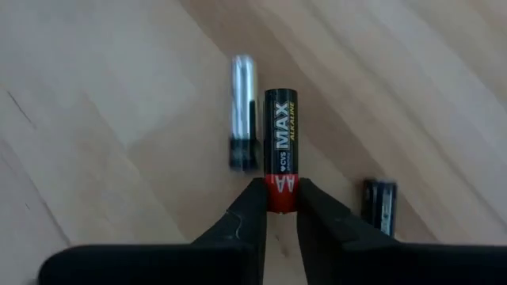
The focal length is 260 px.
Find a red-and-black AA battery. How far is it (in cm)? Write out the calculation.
Location: (280, 100)
Opposite edges: (281, 89), (281, 212)
Apparent size = 212 - 89 = 123 px
Physical size ≈ 4.8 cm
Depth = focal length * physical size / apparent size = 260 * 4.8 / 123 = 10.1 cm
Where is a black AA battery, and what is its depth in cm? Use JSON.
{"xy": [379, 194], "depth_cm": 11.0}
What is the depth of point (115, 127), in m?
0.127
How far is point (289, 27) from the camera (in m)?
0.128
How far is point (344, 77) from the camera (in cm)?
12.4
